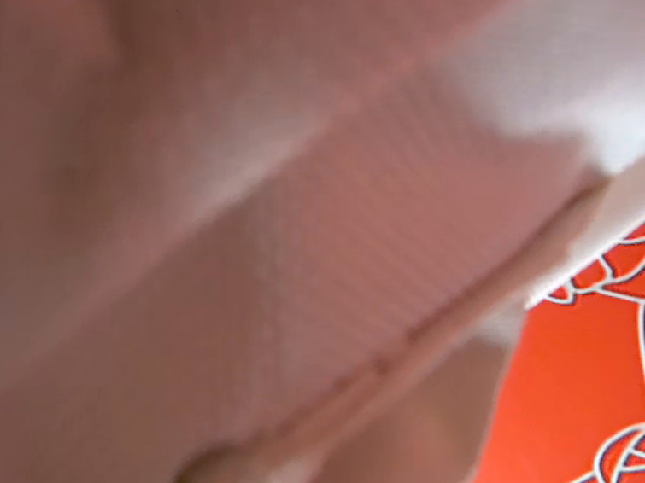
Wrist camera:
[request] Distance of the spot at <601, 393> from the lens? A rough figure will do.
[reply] About 72 cm from the camera.
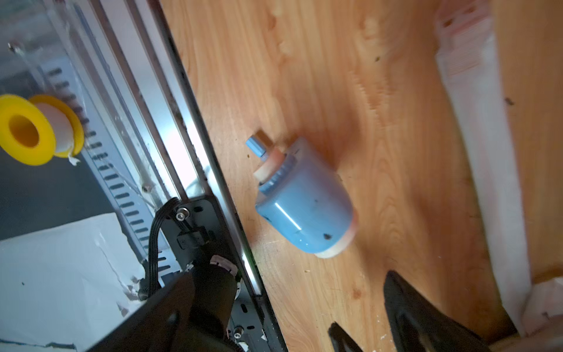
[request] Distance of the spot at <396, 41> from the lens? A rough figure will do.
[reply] About 17 cm from the camera.
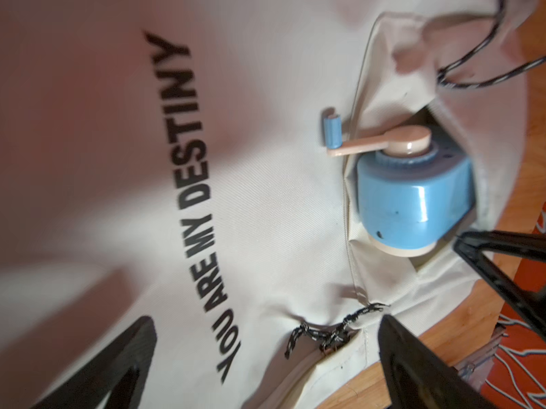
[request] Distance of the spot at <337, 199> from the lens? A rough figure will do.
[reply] About 17 cm from the camera.
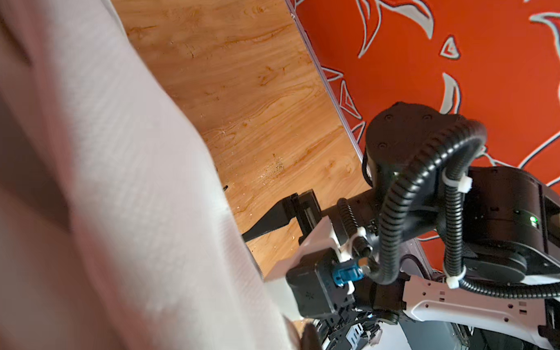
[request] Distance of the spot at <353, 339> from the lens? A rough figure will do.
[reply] About 58 cm from the camera.
